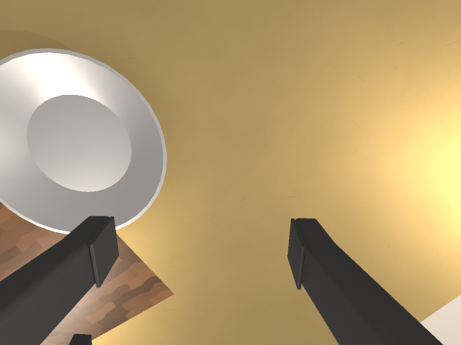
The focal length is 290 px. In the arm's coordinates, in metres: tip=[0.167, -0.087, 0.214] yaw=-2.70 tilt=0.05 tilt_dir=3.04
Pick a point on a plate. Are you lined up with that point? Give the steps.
Plate: pixel (75, 141)
Spot straight below the gripper: (210, 139)
Gap right in the image ≈ -0.119 m
Gap up in the image ≈ -0.002 m
Image right, in the arm's axes = (cos(yaw), sin(yaw)) = (cos(-2.70), sin(-2.70)) = (-0.904, -0.427)
Image up, in the arm's axes = (-sin(yaw), cos(yaw)) = (0.427, -0.904)
Move = gap right * image right + gap up * image up = -0.119 * (-0.904, -0.427) + (-0.002) * (0.427, -0.904) = (0.107, 0.053) m
Goal = tip + move = (0.167, -0.087) + (0.107, 0.053) = (0.274, -0.034) m
Distance to move = sqrt(0.107^2 + 0.053^2) = 0.119 m
Lined up (within 0.02 m)? 0.119 >= 0.02, so no
